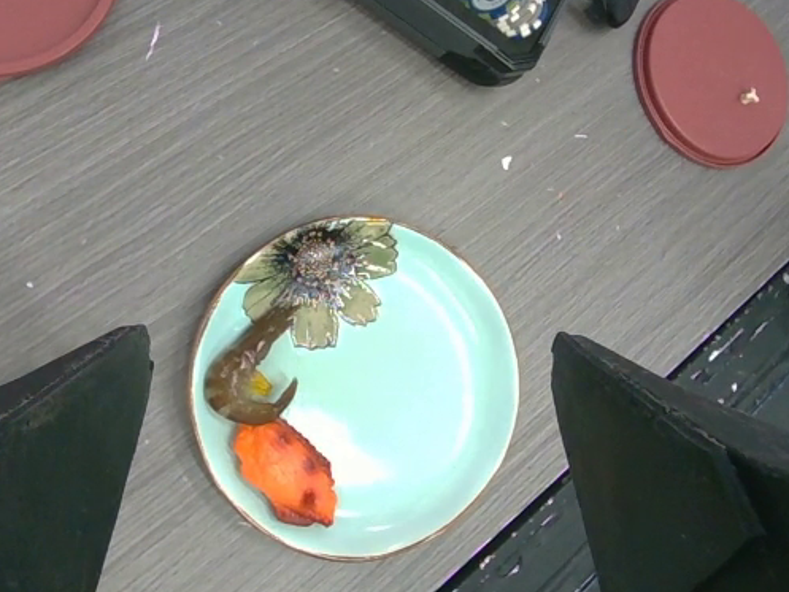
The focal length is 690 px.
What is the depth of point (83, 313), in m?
0.380
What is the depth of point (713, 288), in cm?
51.0
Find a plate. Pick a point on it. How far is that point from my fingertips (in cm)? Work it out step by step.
Where the fingertips would meet: at (348, 342), depth ≈ 14.9 cm
Plate: at (404, 405), depth ≈ 42.1 cm
Forward = object depth - fingertip depth = 42.1 - 14.9 = 27.2 cm
Right of the fingertips ≈ 2.9 cm
Down from the fingertips ≈ 7.2 cm
Total distance = sqrt(forward^2 + right^2 + down^2) = sqrt(27.2^2 + 2.9^2 + 7.2^2) = 28.3 cm
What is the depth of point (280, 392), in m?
0.392
